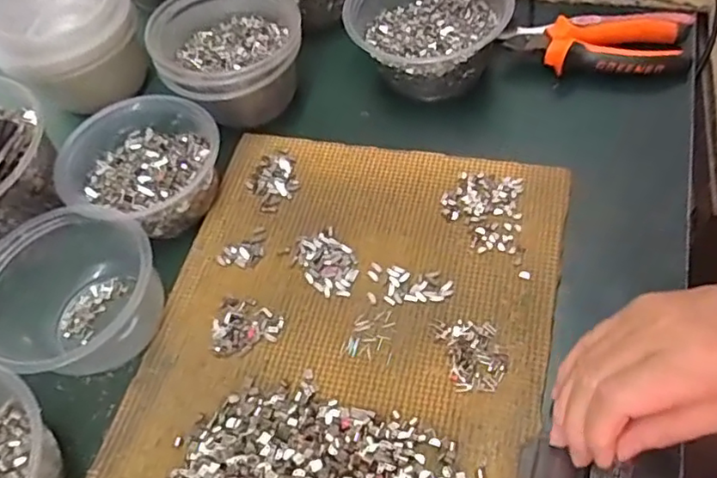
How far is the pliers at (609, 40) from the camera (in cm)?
49.9
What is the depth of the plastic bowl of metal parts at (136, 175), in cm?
43.7
